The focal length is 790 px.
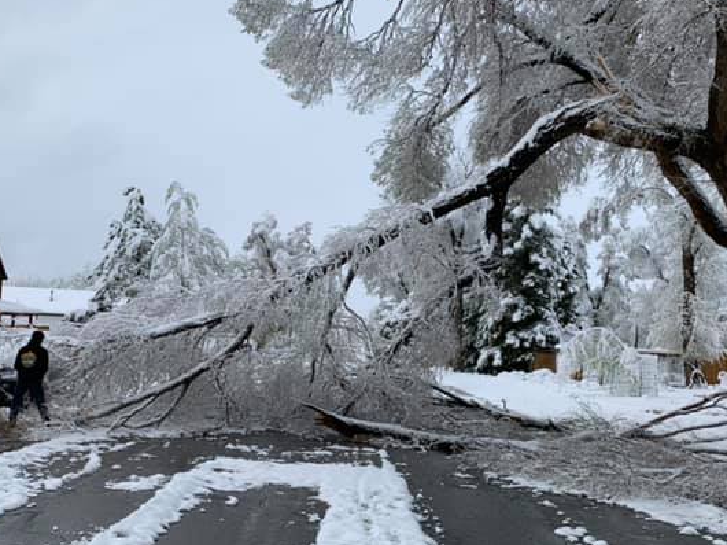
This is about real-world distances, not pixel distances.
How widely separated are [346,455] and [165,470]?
2.61 m

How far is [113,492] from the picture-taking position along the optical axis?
6.74 m

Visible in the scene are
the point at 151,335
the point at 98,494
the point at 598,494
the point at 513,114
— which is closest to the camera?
the point at 98,494

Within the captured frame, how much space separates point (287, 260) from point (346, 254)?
1159mm

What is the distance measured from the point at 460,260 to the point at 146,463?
639cm

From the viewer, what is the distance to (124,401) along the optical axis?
1139 centimetres

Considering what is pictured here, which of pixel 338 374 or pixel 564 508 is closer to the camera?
pixel 564 508

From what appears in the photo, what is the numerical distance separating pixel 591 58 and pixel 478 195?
2.49 metres

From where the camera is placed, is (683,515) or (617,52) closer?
(683,515)

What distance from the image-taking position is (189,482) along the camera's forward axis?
7.24 metres

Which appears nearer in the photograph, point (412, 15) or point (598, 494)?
point (598, 494)

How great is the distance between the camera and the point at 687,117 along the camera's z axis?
11.3 metres

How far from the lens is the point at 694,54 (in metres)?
10.4

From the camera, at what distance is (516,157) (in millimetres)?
11198

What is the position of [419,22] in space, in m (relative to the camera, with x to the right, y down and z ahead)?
(0.84, -3.82, 12.19)

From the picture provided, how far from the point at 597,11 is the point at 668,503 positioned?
25.5 ft

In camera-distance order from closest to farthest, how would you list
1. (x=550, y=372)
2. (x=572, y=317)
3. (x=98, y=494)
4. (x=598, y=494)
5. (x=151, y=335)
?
(x=98, y=494) < (x=598, y=494) < (x=151, y=335) < (x=550, y=372) < (x=572, y=317)

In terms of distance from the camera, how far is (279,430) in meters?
12.1

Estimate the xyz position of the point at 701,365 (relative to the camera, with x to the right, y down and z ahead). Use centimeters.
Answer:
(1436, 399, 3451)

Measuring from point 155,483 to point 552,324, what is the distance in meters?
30.8

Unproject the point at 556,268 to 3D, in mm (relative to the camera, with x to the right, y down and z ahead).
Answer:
(8969, -180, 37494)

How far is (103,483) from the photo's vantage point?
713 centimetres

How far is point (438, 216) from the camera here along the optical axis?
456 inches
